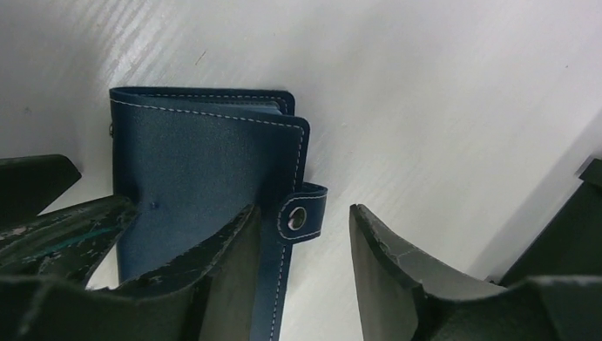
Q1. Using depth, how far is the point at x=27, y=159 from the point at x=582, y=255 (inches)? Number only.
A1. 10.2

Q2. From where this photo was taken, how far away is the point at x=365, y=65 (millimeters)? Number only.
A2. 169

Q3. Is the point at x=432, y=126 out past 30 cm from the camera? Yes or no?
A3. no

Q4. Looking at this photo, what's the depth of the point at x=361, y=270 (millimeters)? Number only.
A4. 108

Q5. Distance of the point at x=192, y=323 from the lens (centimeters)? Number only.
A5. 6.1

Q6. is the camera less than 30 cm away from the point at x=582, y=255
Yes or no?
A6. yes

